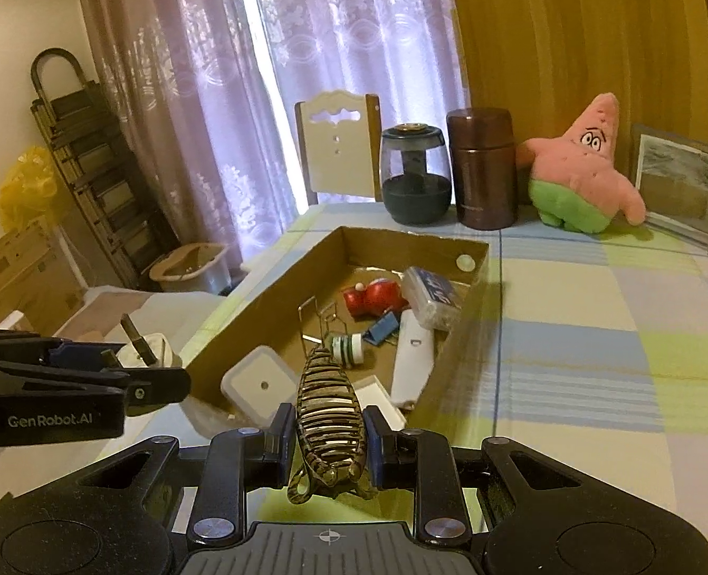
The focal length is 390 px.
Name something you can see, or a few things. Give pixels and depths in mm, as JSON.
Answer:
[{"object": "bronze ribbed metal hair clip", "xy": [329, 419], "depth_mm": 120}]

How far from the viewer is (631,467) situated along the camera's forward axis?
0.805 ft

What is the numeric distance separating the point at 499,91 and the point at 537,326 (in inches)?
16.67

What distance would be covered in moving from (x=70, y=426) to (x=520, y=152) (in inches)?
27.08

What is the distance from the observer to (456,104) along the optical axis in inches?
54.85

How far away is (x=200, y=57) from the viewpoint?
1.482 metres

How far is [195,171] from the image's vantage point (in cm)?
183.9

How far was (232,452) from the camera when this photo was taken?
0.258ft

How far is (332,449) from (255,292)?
48.1 centimetres

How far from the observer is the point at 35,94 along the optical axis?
1.370 metres

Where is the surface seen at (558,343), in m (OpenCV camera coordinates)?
(0.226, 0.057, 0.389)

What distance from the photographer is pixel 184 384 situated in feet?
0.620

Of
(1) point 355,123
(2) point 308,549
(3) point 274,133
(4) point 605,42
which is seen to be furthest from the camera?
(3) point 274,133

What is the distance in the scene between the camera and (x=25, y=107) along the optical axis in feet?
4.358

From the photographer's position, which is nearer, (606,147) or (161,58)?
(606,147)

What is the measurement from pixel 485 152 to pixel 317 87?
114.6cm

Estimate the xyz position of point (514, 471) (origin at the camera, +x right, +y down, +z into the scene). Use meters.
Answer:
(0.035, 0.038, 0.072)

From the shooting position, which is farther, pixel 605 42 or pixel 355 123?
pixel 355 123
